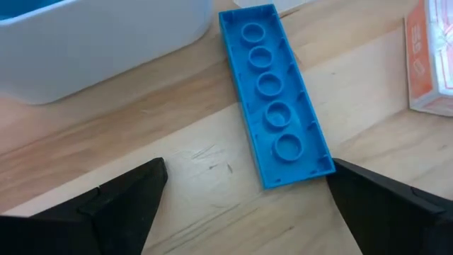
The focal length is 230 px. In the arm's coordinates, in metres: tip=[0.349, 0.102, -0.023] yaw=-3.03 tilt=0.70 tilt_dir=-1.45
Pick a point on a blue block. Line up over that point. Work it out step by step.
Blue block: pixel (273, 134)
Going straight down, the gripper lands at: (249, 169)
Offset right in the image ≈ 0.009 m
Offset up in the image ≈ 0.012 m
Image right, in the arm's axes = (cos(yaw), sin(yaw)) = (cos(-3.03), sin(-3.03)) = (-0.994, -0.111)
Image up, in the arm's axes = (-sin(yaw), cos(yaw)) = (0.111, -0.994)
Move = offset right · image right + offset up · image up = 0.009 · (-0.994, -0.111) + 0.012 · (0.111, -0.994) = (-0.008, -0.013) m
Target = tip + move = (0.349, 0.102) + (-0.008, -0.013) = (0.341, 0.089) m
Length of the move = √((-0.008)² + (-0.013)²) = 0.015 m
Lined up to begin with (within 0.02 m)? 0.015 < 0.02, so yes
